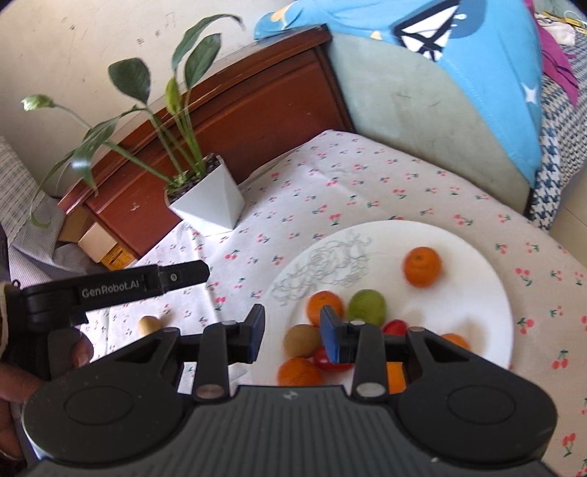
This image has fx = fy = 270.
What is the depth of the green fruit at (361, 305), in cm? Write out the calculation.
Real size: about 2.7 cm
Edge pixels: (348, 303), (386, 309)
Size in the image = sqrt((386 - 348)^2 + (309 - 303)^2) = 38 px
Depth = focal length * real size / size in the image = 270 * 2.7 / 38 = 19.2 cm
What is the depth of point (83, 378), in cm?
5.0
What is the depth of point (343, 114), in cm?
43.7
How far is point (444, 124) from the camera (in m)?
0.260
